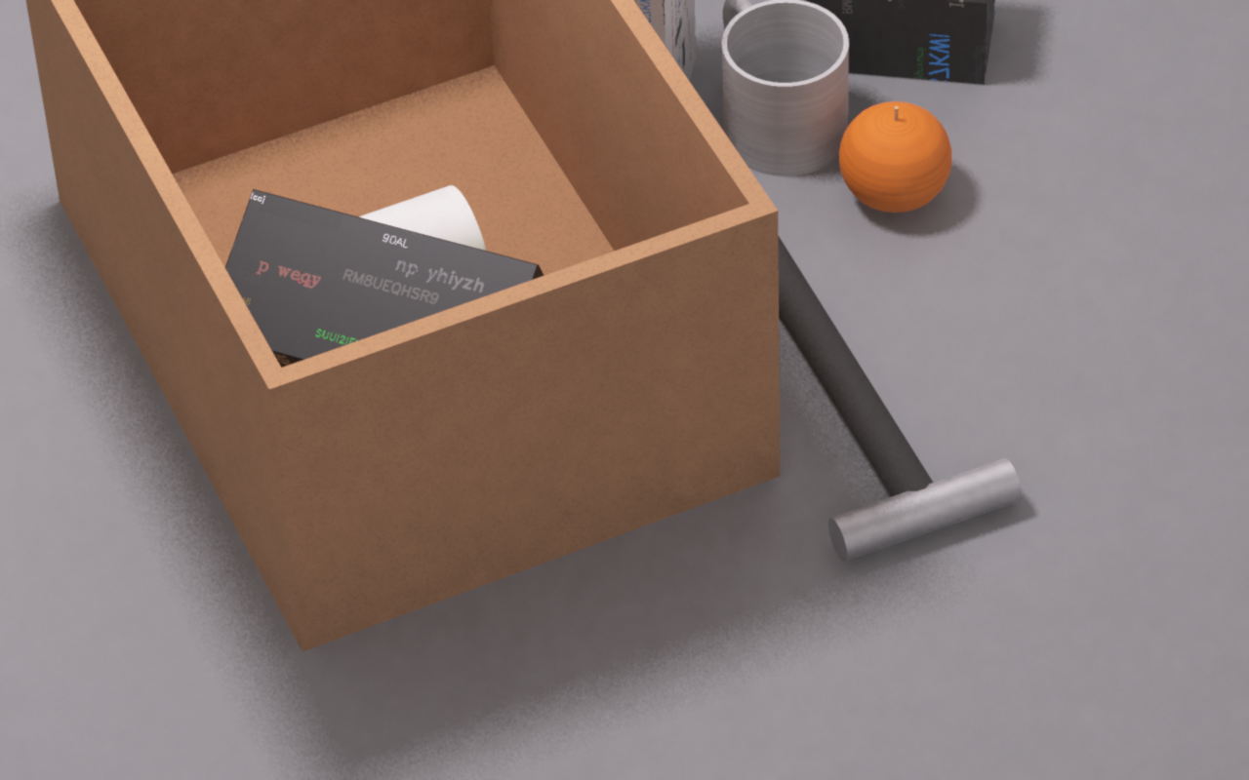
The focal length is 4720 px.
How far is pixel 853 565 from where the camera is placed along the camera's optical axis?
2696 mm

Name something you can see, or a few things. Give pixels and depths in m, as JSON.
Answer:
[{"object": "hammer", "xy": [882, 440], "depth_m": 2.727}]

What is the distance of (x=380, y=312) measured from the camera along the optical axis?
2.71 m

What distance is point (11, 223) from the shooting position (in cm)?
290.2

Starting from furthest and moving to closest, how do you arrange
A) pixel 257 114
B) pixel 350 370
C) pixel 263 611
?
pixel 257 114 > pixel 263 611 > pixel 350 370

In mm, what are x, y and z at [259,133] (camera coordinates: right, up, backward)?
(-227, 160, -2931)

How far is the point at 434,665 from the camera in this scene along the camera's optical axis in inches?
104.54

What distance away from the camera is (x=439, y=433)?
2.59m

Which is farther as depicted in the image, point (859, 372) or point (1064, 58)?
point (1064, 58)

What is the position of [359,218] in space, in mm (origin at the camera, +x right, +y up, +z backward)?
(-153, 99, -2724)

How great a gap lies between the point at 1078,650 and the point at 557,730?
0.30 metres

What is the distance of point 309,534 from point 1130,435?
1.634 feet

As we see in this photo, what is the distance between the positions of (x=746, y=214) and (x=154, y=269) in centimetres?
35.5

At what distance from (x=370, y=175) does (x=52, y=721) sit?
0.45 metres

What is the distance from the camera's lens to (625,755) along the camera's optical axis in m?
2.61

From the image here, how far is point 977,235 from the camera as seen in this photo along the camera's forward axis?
2.87 m

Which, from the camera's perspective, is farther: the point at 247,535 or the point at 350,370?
the point at 247,535

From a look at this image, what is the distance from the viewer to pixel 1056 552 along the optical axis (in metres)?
2.70
